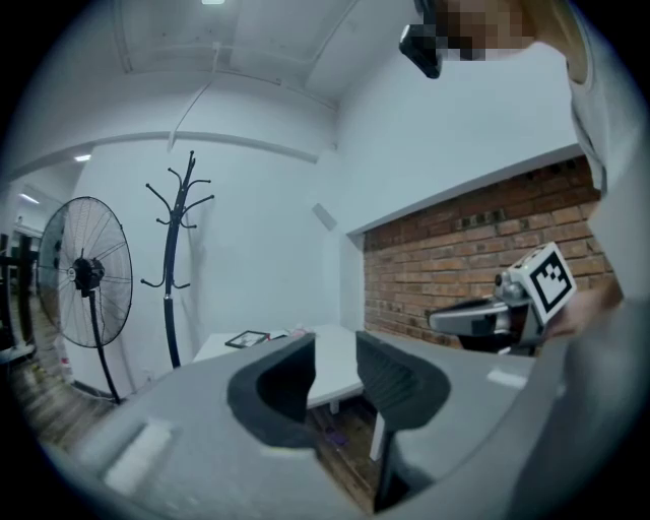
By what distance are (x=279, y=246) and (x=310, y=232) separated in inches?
10.05

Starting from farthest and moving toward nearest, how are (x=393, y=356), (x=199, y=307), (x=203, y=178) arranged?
(x=203, y=178), (x=199, y=307), (x=393, y=356)

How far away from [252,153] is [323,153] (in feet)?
1.83

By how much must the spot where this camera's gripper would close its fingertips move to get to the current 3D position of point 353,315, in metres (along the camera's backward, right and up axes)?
(-0.941, 0.169, -0.359)

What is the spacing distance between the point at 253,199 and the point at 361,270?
92.1cm

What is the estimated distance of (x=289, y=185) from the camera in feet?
3.59

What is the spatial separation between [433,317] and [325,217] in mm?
1029

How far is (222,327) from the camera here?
2.558 feet

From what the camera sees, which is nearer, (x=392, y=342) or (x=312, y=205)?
(x=392, y=342)

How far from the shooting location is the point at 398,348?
0.218ft

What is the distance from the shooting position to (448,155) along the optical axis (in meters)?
0.45

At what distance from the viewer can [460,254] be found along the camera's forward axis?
53.3 centimetres

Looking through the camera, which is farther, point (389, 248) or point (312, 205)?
point (312, 205)

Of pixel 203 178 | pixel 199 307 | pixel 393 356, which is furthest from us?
pixel 203 178

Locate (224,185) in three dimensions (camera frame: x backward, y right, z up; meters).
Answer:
(-0.866, -0.706, 0.493)

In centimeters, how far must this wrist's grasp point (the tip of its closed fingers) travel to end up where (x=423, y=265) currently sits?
74.7

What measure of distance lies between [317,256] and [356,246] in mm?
305

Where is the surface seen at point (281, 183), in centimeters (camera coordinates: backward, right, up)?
(-106.4, -35.7, 56.4)

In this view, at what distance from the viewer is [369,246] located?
1.07 m

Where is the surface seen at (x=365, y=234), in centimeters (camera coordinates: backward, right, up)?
(-111.8, 26.7, 17.8)

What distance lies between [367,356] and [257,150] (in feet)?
4.59

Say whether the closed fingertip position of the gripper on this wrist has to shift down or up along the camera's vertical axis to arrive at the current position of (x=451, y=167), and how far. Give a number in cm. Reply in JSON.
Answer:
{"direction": "up", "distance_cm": 40.6}

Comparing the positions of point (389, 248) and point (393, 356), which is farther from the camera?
point (389, 248)

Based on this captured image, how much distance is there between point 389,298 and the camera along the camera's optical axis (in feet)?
2.87

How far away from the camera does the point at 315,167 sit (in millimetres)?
1219

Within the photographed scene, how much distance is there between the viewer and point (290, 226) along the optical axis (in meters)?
1.06

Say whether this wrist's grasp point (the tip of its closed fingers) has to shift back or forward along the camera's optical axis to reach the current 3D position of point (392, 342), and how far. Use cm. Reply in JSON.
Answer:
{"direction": "back", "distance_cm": 3.4}
